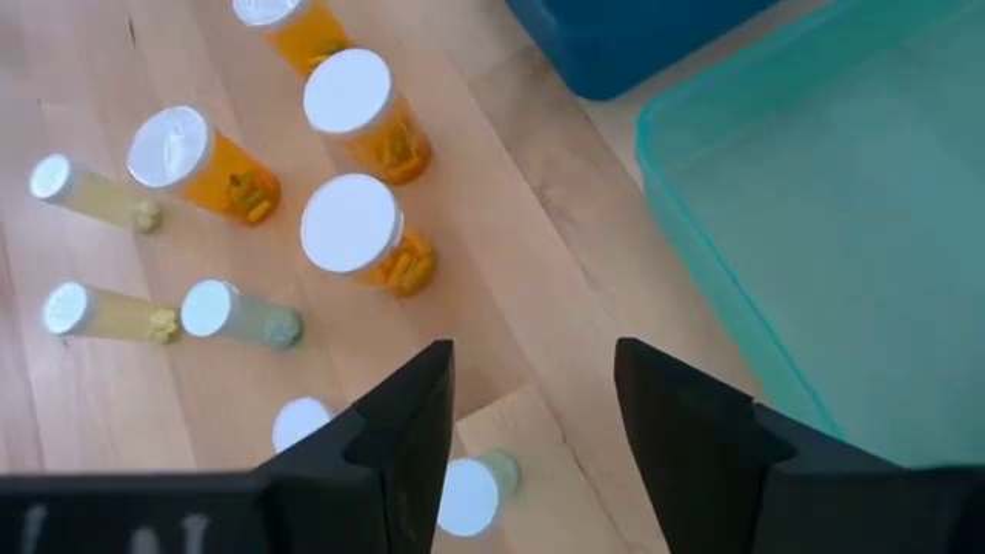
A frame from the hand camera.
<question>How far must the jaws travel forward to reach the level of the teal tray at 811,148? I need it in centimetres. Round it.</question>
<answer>15cm</answer>
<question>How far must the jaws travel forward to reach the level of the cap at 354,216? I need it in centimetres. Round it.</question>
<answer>10cm</answer>
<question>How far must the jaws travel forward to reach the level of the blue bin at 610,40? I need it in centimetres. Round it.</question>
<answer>14cm</answer>
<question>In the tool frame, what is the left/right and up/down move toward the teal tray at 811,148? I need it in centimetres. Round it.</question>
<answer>14cm to the right, 3cm up</answer>
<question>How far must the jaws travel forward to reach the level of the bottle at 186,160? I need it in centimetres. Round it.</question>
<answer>14cm</answer>
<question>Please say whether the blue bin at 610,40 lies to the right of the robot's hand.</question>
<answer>yes</answer>
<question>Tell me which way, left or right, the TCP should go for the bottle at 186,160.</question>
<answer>left</answer>
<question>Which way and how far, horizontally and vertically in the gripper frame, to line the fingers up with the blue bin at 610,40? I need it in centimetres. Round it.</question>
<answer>4cm to the right, 8cm up</answer>
